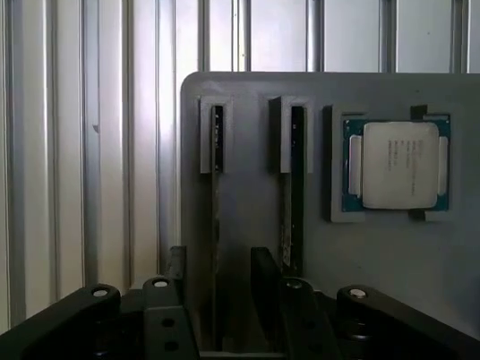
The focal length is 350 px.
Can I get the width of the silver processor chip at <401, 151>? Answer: 3.7 cm.
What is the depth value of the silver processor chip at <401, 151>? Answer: 16.9 cm.
